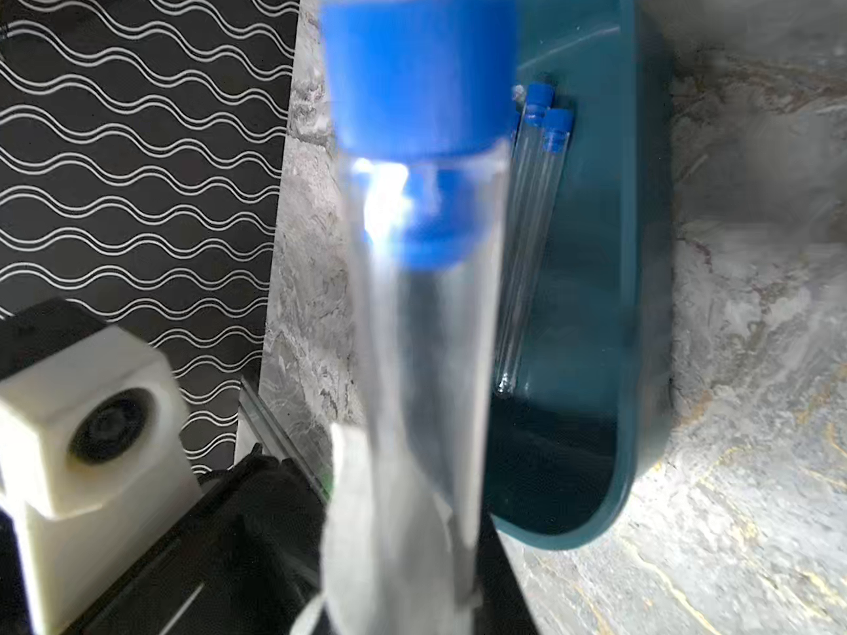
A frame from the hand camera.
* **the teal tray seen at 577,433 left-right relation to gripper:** Right
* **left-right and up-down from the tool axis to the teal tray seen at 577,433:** Right 7.7 cm and down 9.2 cm
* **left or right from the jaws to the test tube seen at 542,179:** Right
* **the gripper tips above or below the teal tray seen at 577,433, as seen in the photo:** Below
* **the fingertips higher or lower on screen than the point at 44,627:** Higher
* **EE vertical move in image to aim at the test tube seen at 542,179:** Up
